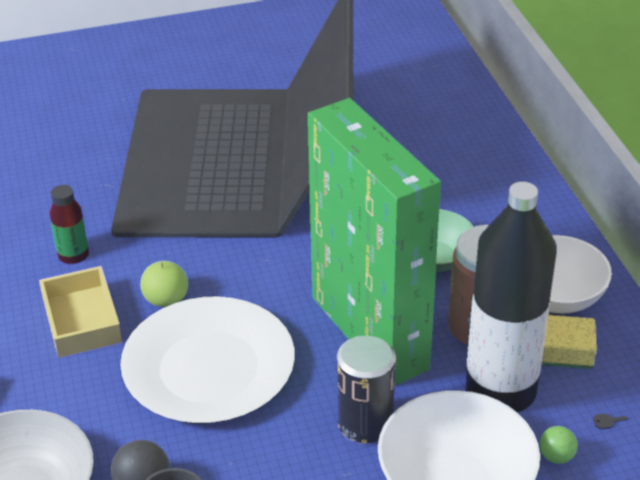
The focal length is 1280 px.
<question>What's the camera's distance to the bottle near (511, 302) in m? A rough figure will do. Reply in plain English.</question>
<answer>Close to 1.4m.</answer>
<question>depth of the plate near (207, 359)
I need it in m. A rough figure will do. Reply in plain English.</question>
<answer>1.6m, roughly.</answer>
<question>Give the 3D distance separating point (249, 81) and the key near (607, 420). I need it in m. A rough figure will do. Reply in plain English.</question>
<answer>About 0.9m, straight-line.</answer>
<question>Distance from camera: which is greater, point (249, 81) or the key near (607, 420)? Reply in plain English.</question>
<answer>My answer is point (249, 81).</answer>
